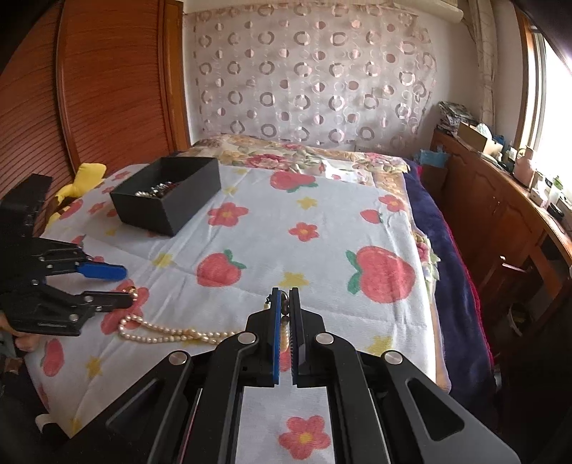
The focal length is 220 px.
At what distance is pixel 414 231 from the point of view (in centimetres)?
70.0

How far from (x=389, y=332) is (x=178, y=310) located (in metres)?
0.189

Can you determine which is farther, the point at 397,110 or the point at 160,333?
the point at 397,110

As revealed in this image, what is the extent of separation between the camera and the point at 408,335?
159 mm

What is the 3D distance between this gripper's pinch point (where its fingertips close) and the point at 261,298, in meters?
0.068

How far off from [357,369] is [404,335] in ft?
0.441

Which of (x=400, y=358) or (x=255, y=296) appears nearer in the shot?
(x=400, y=358)

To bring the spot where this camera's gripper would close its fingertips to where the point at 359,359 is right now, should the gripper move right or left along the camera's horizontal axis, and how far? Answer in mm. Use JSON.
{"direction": "right", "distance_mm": 25}

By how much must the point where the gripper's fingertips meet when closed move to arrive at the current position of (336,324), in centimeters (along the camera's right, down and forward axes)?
(4.2, 3.4, 4.3)

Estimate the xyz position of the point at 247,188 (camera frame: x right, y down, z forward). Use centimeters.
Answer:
(-5.8, -8.2, 34.1)

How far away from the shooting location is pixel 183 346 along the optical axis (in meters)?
0.152

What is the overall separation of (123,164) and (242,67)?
4.758 ft

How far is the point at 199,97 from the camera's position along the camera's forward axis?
5.853 feet

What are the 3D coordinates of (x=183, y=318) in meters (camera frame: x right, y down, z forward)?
(-0.089, 0.069, 0.172)

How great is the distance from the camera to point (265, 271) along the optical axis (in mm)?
217

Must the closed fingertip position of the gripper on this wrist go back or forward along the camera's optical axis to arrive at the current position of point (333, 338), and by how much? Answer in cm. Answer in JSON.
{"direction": "back", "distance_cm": 5.2}

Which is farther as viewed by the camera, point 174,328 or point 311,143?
point 311,143

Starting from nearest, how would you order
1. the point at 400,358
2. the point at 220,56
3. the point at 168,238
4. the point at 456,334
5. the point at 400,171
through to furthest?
the point at 400,358 → the point at 168,238 → the point at 456,334 → the point at 400,171 → the point at 220,56

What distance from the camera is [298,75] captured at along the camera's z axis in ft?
5.020

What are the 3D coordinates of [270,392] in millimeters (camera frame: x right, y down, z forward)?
(-10, 108, 129)

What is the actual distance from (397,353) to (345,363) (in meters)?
0.021

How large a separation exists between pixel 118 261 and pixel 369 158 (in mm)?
1283

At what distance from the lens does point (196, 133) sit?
206.7 cm

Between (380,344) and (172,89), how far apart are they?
7.748 feet

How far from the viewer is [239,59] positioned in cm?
148.5

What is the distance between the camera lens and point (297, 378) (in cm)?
6.6

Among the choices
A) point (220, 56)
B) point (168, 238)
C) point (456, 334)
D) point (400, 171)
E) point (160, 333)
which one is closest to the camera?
point (160, 333)
